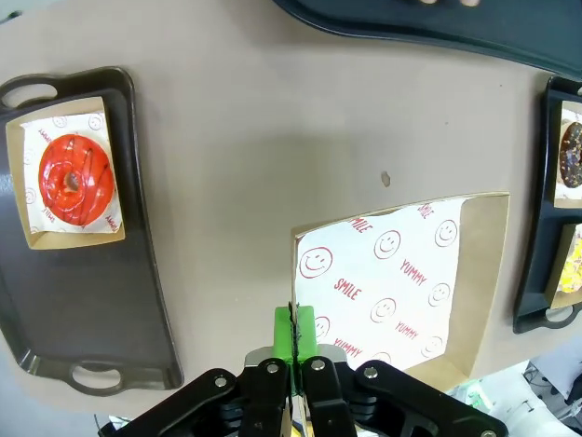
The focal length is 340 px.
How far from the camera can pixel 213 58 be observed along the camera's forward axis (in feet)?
1.003

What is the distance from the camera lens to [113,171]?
29.3 cm

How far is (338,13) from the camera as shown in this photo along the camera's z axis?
0.301m

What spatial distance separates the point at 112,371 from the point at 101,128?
1.087ft

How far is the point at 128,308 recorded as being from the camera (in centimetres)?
36.9

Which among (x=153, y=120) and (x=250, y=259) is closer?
(x=153, y=120)

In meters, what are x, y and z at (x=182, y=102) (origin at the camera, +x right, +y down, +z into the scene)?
(-0.110, -0.117, 0.315)

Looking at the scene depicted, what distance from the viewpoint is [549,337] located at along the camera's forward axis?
481mm

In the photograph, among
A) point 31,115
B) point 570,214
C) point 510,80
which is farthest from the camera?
point 570,214

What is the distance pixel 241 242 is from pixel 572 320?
1.925ft

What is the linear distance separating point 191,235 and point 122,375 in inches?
9.37

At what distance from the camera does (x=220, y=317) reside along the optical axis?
0.388 metres

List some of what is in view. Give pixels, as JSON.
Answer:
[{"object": "box", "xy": [402, 276]}]

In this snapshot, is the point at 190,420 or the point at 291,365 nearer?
the point at 190,420

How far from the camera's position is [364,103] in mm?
333

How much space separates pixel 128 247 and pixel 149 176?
8.4cm

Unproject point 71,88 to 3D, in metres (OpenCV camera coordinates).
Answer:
(-0.231, -0.138, 0.285)

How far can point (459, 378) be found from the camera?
20.1 centimetres
